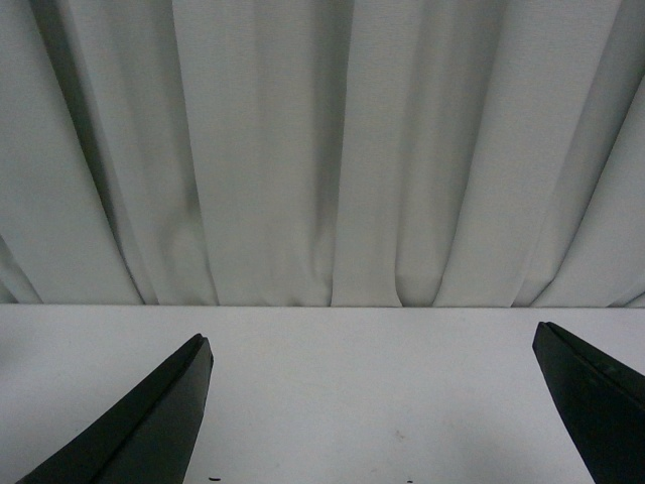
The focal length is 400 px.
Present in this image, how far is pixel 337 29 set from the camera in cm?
33.3

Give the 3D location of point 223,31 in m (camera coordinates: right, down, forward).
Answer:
(-0.079, -0.171, 0.316)

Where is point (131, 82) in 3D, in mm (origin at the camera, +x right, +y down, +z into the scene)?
(-168, -145, 350)

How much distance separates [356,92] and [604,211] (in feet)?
0.913

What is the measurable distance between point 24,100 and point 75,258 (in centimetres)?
18.3

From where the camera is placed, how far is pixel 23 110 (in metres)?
0.359

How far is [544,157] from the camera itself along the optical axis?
0.354m

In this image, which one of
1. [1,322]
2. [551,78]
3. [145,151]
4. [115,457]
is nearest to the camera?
[115,457]

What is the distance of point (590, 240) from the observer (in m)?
0.421

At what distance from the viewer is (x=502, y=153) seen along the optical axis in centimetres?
35.6

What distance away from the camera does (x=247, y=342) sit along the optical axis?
453 millimetres

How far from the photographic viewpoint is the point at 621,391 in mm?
73

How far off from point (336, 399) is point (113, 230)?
31.4 cm

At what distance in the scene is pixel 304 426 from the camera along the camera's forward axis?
367 millimetres

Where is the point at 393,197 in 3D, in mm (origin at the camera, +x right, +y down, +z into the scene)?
(69, -49, 395)

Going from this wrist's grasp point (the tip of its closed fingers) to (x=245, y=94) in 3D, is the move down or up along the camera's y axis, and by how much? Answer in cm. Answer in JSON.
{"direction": "up", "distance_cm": 15.4}

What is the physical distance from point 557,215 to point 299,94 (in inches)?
11.42

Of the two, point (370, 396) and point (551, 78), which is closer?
point (551, 78)

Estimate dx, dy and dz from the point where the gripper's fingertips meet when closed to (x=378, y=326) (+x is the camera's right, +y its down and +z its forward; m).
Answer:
(0.058, 0.071, 0.375)

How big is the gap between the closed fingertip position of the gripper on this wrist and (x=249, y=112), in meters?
0.299

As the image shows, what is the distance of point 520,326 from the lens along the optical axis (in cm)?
47.3

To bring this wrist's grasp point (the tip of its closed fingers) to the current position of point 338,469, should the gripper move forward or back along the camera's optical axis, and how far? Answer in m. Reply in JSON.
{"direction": "forward", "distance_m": 0.231}

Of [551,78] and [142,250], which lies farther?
[142,250]

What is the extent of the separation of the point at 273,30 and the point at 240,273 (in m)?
0.261

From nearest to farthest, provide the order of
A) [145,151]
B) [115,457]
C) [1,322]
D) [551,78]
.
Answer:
1. [115,457]
2. [551,78]
3. [145,151]
4. [1,322]

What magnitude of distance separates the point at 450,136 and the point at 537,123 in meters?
0.073

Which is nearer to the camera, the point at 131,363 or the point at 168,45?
the point at 168,45
